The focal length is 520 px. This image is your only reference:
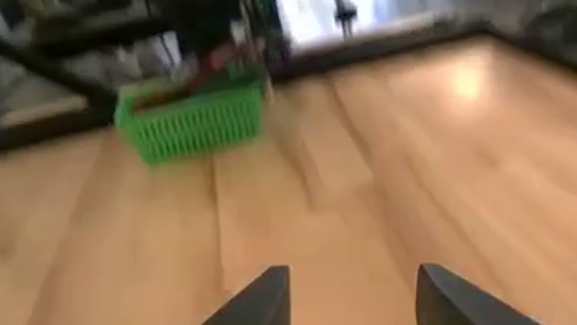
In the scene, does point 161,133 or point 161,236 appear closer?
point 161,236

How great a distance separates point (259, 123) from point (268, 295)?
45.2cm

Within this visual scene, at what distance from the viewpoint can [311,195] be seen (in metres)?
0.43

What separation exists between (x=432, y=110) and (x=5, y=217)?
43.7 cm

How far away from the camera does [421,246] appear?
1.122 ft

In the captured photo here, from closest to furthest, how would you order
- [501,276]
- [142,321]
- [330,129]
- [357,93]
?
[501,276]
[142,321]
[330,129]
[357,93]

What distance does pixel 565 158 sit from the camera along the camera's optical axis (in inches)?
15.77

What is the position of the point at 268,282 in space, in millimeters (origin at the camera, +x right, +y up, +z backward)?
(-4, -22, -94)

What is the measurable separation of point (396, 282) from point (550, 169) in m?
0.17

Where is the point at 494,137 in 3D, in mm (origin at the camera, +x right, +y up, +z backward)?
(184, 22, -456)

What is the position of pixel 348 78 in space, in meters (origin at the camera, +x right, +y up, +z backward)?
(0.077, 0.106, -0.670)

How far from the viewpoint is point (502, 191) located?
37.8 centimetres

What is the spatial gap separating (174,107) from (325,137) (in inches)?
5.91

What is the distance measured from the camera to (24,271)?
0.42m

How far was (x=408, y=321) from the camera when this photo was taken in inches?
11.21

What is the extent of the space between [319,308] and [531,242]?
14.2 centimetres

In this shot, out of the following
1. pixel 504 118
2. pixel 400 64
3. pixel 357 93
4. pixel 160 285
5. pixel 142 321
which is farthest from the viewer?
pixel 400 64

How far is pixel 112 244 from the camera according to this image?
425 mm

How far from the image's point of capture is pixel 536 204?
1.167 ft

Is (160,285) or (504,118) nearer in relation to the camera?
(160,285)

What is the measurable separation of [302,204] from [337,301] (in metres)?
0.12

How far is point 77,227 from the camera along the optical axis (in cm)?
46.3

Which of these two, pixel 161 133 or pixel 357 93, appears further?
pixel 357 93
